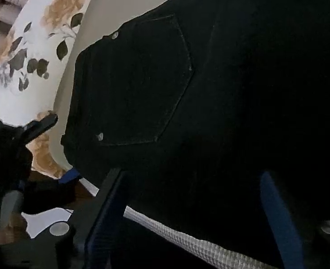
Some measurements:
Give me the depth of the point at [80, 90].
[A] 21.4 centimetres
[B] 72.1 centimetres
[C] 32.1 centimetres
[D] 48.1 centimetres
[C]
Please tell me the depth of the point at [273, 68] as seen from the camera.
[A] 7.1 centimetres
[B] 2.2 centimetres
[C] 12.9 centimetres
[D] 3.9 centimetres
[C]
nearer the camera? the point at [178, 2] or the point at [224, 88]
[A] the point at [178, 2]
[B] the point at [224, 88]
[B]
